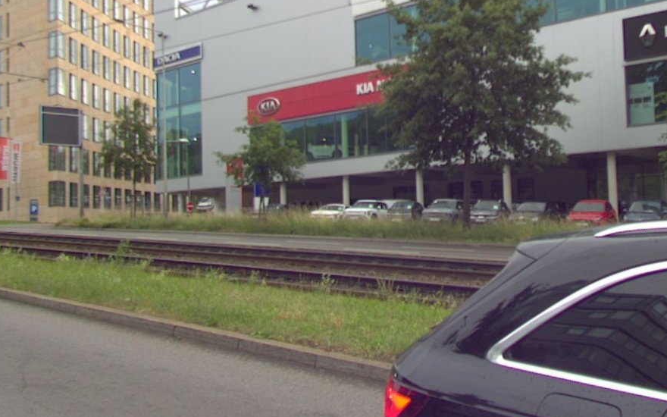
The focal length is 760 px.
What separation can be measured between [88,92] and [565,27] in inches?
2201

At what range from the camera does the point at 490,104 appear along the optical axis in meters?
27.1

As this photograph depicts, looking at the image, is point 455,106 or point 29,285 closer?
point 29,285

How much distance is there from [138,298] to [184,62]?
5194 centimetres

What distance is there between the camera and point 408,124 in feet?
99.5

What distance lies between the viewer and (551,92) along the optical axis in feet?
87.6

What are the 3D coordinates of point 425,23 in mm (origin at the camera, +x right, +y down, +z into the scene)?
(3841, -7430, 30794)

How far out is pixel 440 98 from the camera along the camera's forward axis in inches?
1280

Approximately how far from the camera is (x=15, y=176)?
71.9 meters

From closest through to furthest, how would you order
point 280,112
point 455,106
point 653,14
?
point 455,106, point 653,14, point 280,112

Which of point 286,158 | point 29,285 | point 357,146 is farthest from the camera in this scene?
point 357,146

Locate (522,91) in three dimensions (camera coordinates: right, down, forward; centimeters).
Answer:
(709, -424, 2761)

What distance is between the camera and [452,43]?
2782cm

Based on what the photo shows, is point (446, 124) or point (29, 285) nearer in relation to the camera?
point (29, 285)

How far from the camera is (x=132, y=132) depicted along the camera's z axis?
47029 millimetres

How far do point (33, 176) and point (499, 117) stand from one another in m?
58.8

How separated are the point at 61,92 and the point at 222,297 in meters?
69.6

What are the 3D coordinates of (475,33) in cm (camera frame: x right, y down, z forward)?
(547, -650, 2833)

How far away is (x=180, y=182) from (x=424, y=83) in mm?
36016

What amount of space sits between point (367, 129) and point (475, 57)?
19938mm

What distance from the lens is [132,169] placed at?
4590 centimetres

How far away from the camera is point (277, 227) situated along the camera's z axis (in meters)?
36.8

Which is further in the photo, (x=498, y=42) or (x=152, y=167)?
(x=152, y=167)
